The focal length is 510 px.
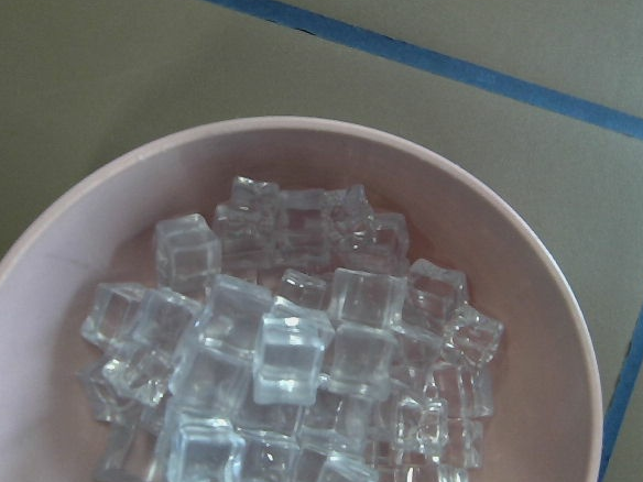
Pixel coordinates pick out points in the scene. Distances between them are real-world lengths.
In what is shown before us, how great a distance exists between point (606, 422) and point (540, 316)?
0.143m

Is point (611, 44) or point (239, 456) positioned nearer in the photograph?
point (239, 456)

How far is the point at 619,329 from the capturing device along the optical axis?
26.7cm

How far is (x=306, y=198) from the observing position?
0.660 ft

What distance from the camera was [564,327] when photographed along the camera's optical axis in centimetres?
16.6

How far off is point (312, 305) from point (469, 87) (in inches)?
5.29

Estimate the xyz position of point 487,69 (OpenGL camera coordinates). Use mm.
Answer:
(81, 84, -249)

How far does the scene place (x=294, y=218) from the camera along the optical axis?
20.4 cm

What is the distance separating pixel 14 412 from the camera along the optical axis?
0.570 feet

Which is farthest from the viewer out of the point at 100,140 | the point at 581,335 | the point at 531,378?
the point at 100,140

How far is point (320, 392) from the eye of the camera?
195mm

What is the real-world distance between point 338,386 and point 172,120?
143 millimetres

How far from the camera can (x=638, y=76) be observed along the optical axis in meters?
0.256

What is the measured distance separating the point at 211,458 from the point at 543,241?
0.189 metres

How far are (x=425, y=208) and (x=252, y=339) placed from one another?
8.0 centimetres

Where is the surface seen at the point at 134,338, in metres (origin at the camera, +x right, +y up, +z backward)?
(-0.071, -0.037, -0.193)

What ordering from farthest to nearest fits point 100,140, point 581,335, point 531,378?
point 100,140
point 531,378
point 581,335

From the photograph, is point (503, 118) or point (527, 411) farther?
point (503, 118)

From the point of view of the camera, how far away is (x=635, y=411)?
273mm

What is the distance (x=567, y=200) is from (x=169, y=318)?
0.200 metres

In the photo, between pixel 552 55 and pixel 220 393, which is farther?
pixel 552 55

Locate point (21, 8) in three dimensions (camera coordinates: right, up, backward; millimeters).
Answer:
(-136, 106, -228)

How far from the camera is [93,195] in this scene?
14.7cm
